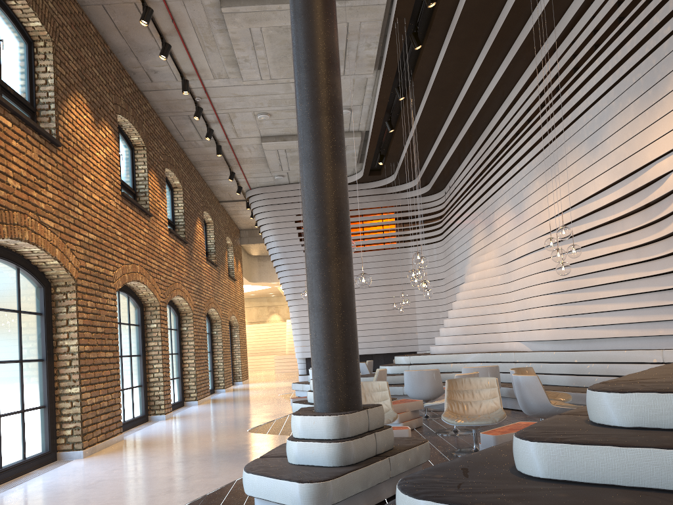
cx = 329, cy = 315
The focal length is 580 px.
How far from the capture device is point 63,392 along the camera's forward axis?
7279 mm

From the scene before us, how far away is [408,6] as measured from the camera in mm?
8235

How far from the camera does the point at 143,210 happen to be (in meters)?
10.4

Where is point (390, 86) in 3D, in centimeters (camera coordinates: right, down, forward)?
(113, -425, 1078)

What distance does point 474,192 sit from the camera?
12593mm

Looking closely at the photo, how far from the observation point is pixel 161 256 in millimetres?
11448

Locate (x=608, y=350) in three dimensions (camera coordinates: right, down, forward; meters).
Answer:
(3.84, 0.49, 7.97)

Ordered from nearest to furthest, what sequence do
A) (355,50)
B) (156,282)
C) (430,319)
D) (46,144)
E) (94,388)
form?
(46,144), (94,388), (355,50), (156,282), (430,319)

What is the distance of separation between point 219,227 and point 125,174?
8117 mm

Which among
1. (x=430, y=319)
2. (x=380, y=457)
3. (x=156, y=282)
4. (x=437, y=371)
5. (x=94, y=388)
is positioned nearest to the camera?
(x=380, y=457)

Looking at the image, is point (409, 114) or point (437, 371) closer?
point (437, 371)

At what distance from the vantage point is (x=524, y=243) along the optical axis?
9.69 metres

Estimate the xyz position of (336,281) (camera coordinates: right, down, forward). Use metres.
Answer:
(0.05, -0.25, 4.38)

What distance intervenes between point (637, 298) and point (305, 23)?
5.35 m

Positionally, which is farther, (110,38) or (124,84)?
(124,84)

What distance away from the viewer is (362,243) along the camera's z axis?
17109 millimetres

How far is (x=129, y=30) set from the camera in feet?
28.7

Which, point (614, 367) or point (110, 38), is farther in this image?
point (110, 38)

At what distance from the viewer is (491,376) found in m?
8.73

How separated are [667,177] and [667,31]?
4.47ft

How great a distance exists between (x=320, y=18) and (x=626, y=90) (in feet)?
12.4

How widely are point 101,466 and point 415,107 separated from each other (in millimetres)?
9038

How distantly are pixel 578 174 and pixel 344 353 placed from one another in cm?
495
